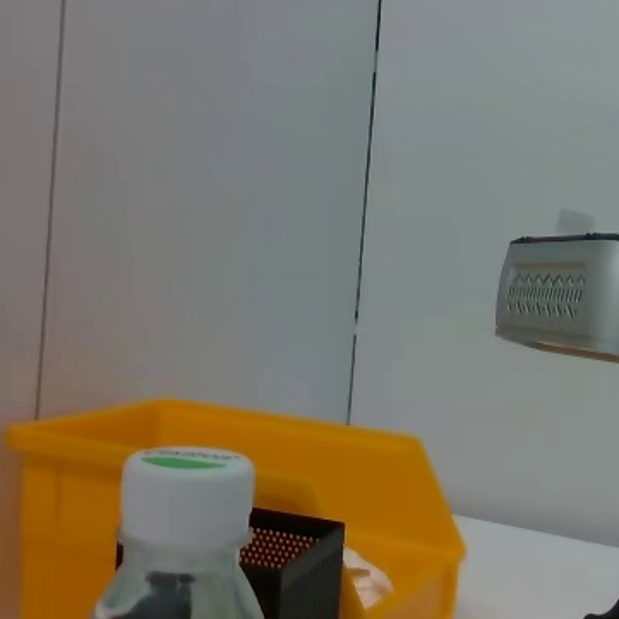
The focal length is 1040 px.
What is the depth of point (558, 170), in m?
0.901
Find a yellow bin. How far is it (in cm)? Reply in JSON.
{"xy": [359, 477], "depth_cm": 61.5}
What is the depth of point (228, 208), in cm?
76.9
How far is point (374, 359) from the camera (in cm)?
95.9
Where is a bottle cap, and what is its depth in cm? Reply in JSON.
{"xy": [187, 498], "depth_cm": 23.9}
